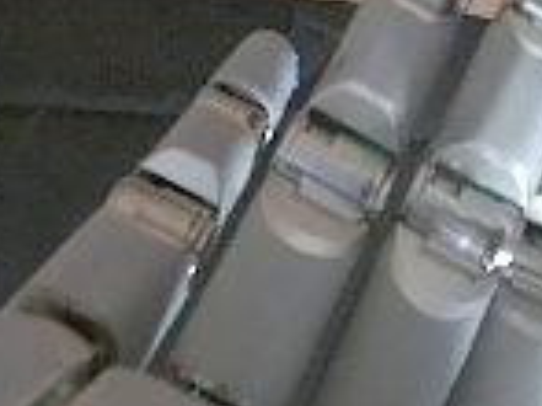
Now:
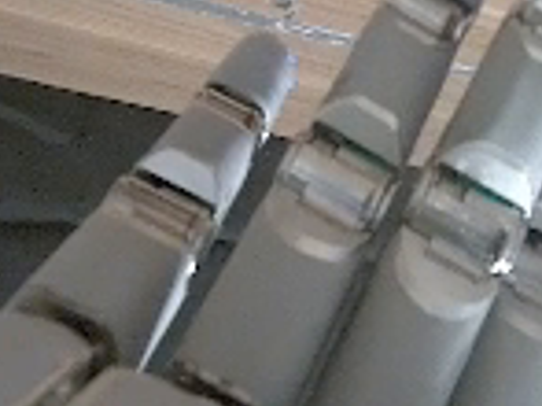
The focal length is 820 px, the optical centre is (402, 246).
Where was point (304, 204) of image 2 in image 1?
moved
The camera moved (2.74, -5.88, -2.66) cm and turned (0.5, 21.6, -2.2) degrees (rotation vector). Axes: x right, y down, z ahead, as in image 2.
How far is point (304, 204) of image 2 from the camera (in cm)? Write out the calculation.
In image 1: it moved, so can't triangulate
Depth ≈ 10.8 cm
